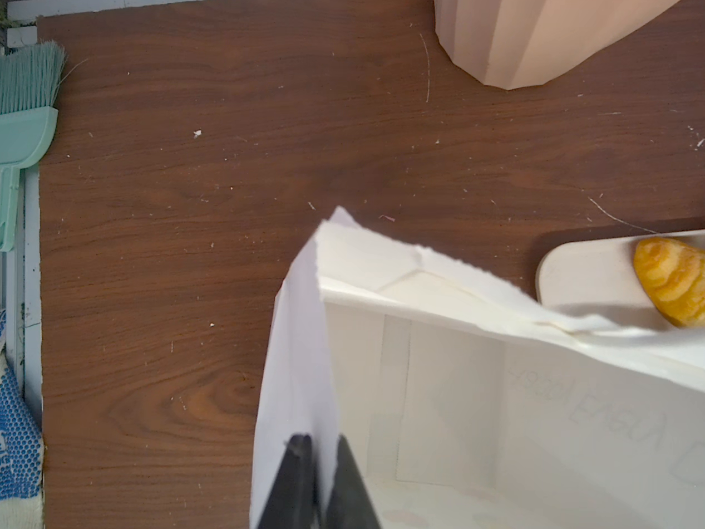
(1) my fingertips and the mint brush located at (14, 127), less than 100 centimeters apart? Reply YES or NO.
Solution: YES
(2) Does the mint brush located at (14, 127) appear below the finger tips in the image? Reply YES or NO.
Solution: NO
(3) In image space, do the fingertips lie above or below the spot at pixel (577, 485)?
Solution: above
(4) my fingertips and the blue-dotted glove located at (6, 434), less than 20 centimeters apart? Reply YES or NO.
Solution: NO
